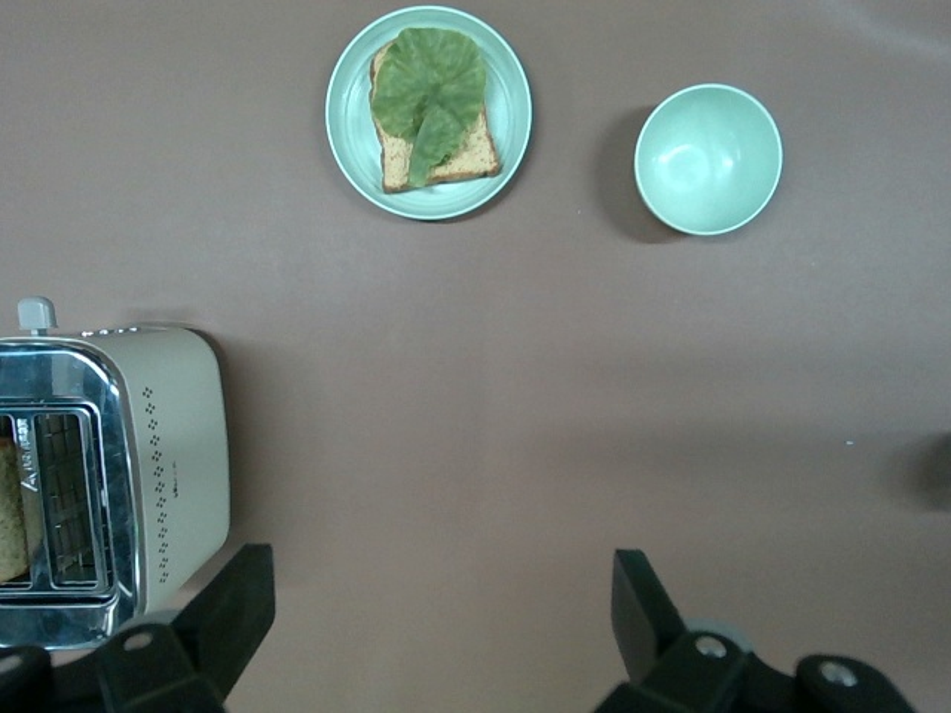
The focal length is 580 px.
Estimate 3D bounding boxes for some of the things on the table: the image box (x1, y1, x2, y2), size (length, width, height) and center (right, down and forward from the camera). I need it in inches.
mint green bowl: [634, 83, 783, 236]; [5.1, 5.0, 1.9]; [8.6, -7.3, 21.7] in
mint green plate: [325, 6, 532, 220]; [7.7, 7.7, 0.7]; [-1.8, -9.3, 22.3] in

